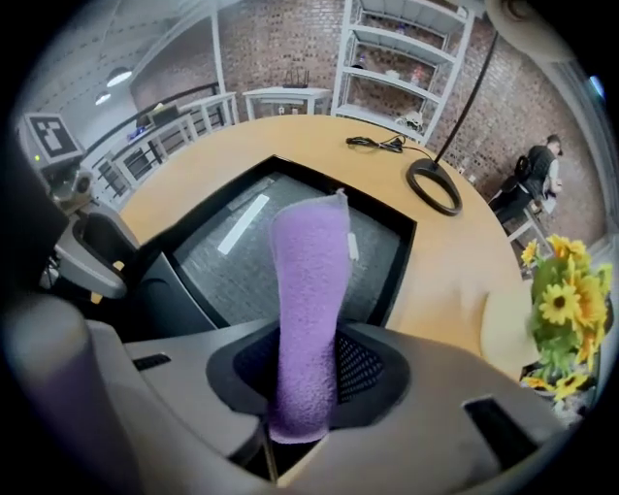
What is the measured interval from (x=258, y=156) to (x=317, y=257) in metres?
0.263

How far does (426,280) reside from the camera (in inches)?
5.89

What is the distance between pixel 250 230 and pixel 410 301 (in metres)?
0.196

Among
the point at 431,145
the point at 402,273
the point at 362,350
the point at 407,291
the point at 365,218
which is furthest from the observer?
the point at 431,145

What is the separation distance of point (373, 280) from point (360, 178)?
18.5cm

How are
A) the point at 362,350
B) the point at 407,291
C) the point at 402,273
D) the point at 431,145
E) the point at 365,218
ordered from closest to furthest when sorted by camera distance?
the point at 362,350
the point at 402,273
the point at 407,291
the point at 365,218
the point at 431,145

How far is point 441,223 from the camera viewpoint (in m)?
0.201

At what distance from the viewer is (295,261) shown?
83 millimetres

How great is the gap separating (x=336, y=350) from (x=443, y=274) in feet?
0.592

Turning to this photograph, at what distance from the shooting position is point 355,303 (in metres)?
0.129

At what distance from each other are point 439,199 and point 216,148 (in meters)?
0.510

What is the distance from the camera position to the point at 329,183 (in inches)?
7.22

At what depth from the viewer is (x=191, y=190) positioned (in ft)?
0.626

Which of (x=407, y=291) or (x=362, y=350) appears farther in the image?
(x=407, y=291)

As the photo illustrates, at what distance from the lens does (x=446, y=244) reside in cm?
18.0

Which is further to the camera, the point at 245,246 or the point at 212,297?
the point at 245,246

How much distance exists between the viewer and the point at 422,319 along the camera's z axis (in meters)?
0.127

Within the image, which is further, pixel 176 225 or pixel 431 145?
pixel 431 145

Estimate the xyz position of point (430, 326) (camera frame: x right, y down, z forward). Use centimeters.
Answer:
(13.3, 8.8, 12.3)

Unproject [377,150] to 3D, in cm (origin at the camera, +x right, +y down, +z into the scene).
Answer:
(17.2, -24.2, 30.7)

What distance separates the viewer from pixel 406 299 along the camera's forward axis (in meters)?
0.138

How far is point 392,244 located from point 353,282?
0.072 m

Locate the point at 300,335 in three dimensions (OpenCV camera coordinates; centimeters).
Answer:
(-0.5, 5.2, 7.9)
